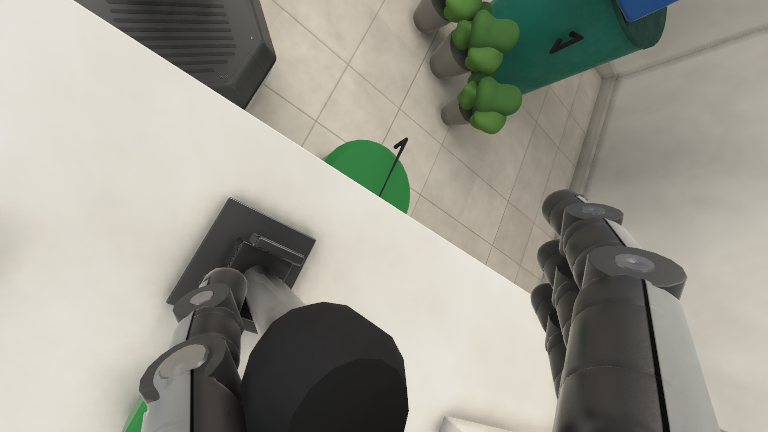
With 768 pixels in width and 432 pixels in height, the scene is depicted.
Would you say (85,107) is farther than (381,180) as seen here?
No

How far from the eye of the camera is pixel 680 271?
0.062 m

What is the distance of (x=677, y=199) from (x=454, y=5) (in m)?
1.730

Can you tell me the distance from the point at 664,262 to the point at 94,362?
34.6 centimetres

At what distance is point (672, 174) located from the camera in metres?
1.817

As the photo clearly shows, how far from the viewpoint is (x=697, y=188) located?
5.535 ft

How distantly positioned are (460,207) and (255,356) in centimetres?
168.3

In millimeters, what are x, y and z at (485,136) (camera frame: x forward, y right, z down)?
(1790, 624, -489)

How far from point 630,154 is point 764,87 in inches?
25.92

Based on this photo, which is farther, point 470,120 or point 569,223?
point 470,120

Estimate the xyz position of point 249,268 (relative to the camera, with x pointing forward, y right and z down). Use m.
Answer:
(0.226, -0.104, 0.041)

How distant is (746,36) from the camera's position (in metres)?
1.862

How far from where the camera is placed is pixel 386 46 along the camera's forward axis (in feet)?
4.693

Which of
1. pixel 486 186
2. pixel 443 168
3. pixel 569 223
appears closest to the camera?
pixel 569 223

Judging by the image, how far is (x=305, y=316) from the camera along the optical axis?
0.082 metres

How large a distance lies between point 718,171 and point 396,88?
188.3 centimetres

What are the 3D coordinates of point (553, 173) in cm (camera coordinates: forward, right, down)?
(216.1, 125.8, -31.5)

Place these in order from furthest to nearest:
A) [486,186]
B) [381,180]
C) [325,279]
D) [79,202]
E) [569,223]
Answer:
[486,186]
[381,180]
[325,279]
[79,202]
[569,223]

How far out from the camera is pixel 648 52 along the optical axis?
219.3 cm

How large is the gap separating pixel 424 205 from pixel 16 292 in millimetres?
1438

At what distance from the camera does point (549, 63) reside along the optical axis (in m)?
1.432

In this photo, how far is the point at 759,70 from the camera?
1724 mm

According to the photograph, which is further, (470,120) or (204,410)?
(470,120)
